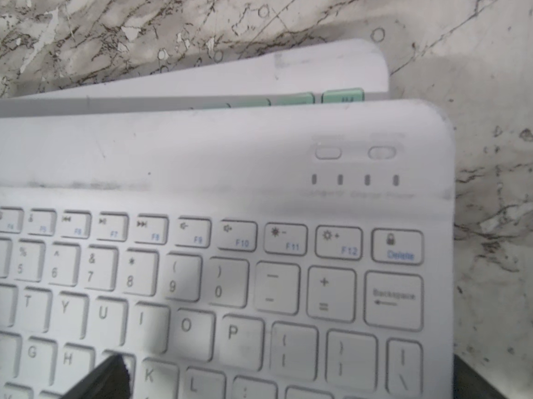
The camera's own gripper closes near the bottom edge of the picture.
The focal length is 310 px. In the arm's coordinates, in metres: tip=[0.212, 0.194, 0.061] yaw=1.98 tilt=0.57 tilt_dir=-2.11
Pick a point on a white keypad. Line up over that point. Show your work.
White keypad: pixel (186, 239)
Where the gripper would land: (282, 378)
Gap right in the image: about -0.037 m
Gap up in the image: about 0.038 m
Image right, in the arm's axes = (cos(yaw), sin(yaw)) = (cos(1.98), sin(1.98)) = (-0.398, 0.917)
Image up, in the arm's axes = (-sin(yaw), cos(yaw)) = (-0.917, -0.398)
Move = gap right * image right + gap up * image up = -0.037 * (-0.398, 0.917) + 0.038 * (-0.917, -0.398) = (-0.020, -0.049) m
New position = tip + move = (0.212, 0.194) + (-0.020, -0.049) = (0.192, 0.145) m
Length of the move = sqrt((-0.020)^2 + (-0.049)^2) = 0.053 m
Lined up before the move (within 0.02 m)? 0.053 >= 0.02, so no
